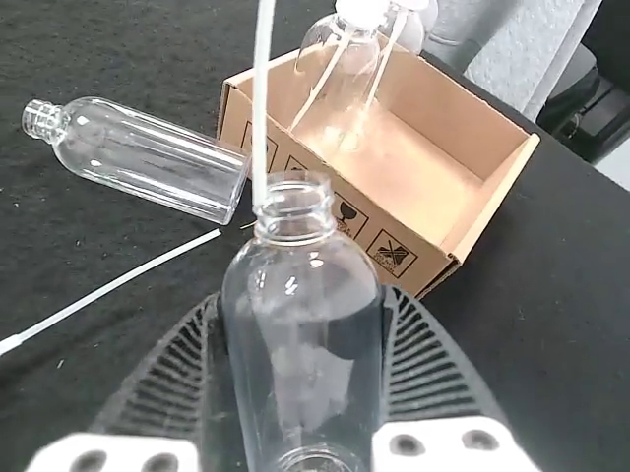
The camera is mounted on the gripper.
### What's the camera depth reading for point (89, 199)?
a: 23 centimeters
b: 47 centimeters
a

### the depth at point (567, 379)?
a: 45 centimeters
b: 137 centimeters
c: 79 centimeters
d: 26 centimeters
d

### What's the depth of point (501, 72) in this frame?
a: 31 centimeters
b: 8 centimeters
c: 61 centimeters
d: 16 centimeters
c

